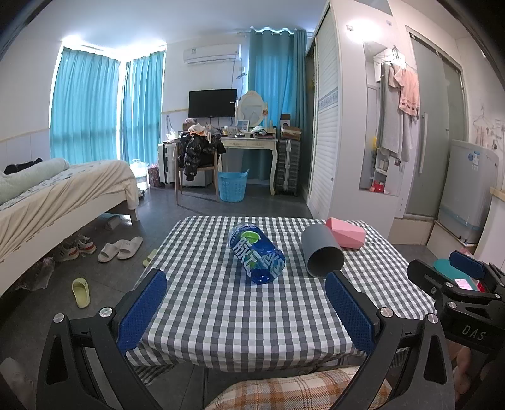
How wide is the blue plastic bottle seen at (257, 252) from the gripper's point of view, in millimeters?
roughly 62mm
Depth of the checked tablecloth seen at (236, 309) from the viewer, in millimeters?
roughly 261mm
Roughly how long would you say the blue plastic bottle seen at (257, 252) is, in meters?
roughly 0.120m
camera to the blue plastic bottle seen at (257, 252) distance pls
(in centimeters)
roughly 30.0cm
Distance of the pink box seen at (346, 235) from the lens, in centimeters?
roughly 39.1cm
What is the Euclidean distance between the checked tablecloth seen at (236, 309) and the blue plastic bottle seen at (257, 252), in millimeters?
roughly 94mm
